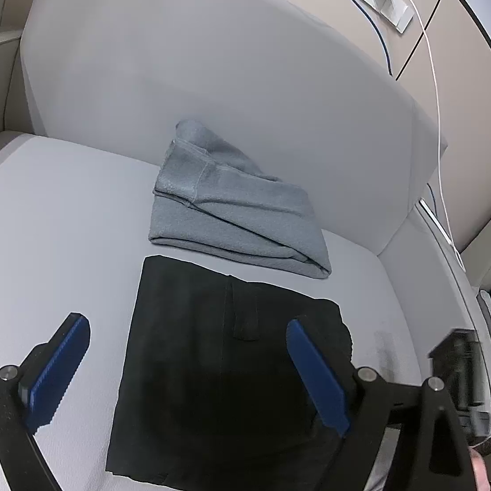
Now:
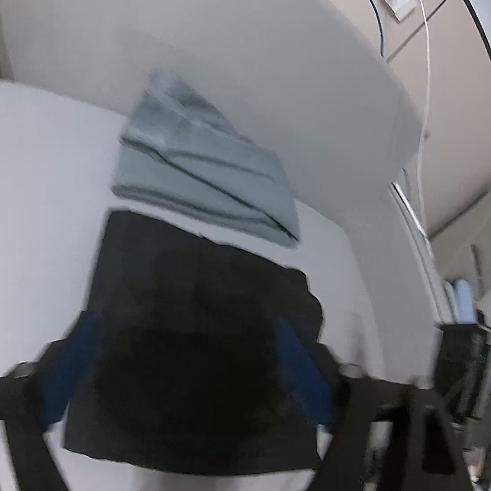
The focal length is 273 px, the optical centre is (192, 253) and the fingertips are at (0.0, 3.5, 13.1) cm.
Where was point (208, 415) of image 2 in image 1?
[243, 440]
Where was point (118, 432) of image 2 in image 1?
[157, 456]
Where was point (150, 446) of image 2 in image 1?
[186, 469]
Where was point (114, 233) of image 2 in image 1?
[150, 278]
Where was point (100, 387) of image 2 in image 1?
[143, 416]
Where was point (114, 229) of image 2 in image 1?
[149, 274]
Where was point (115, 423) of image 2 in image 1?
[156, 449]
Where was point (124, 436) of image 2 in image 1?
[162, 460]
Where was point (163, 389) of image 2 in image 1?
[201, 417]
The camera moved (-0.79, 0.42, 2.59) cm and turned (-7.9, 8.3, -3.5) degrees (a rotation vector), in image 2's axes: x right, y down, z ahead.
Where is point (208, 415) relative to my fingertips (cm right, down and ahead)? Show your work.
In image 1: (243, 440)
Lens distortion: too large to triangulate
Depth ≈ 20.7 cm
Right of the camera ≈ 1.4 cm
Down from the camera ≈ 14.1 cm
Offset = (right, down, depth) - fingertips = (1.4, 14.1, 20.7) - (0.0, 3.5, 13.1) = (1.4, 10.6, 7.6) cm
Between the fingers? no
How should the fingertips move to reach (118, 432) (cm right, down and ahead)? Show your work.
In image 1: (157, 456)
Lens distortion: too large to triangulate
Depth ≈ 16.9 cm
Right of the camera ≈ -5.6 cm
Down from the camera ≈ 13.6 cm
Offset = (right, down, depth) - fingertips = (-5.6, 13.6, 16.9) - (0.0, 3.5, 13.1) = (-5.6, 10.1, 3.8) cm
Between the fingers? no
